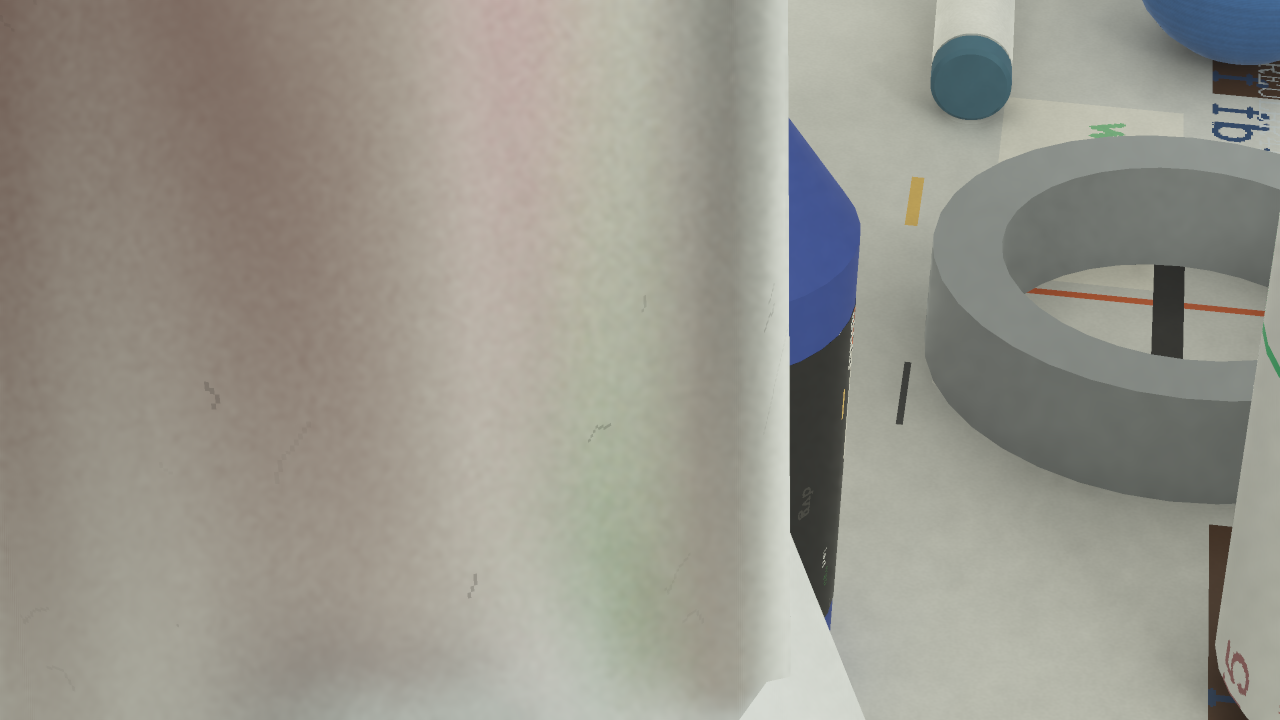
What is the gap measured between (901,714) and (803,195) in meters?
0.10

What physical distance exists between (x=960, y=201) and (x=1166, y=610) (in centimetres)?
11.6

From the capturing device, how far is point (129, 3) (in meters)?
0.27

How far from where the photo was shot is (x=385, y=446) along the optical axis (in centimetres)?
28.7

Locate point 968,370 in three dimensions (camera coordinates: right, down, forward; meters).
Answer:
(0.065, 0.002, 0.706)

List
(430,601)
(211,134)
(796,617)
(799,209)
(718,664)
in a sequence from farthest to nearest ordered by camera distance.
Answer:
(799,209), (796,617), (718,664), (430,601), (211,134)

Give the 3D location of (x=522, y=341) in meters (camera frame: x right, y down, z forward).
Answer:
(-0.009, -0.001, 0.286)

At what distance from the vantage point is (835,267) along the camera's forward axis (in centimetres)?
58.6

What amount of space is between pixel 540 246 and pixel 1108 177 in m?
0.48

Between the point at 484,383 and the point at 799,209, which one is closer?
the point at 484,383

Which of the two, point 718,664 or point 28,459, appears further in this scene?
point 718,664

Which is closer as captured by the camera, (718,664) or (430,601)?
(430,601)

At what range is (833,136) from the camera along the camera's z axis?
809mm

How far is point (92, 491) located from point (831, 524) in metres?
0.33

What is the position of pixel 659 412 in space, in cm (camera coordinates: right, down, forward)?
(0.2, 0.4, 30.0)

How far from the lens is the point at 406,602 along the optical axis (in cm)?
29.6

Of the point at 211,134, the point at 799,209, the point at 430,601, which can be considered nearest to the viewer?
the point at 211,134

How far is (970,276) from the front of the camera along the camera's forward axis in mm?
713

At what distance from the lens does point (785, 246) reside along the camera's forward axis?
1.041ft

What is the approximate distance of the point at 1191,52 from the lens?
85.0cm

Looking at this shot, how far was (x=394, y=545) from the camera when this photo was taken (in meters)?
0.29

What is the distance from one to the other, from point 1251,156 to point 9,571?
0.49 m

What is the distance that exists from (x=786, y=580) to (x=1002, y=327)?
1.197 ft
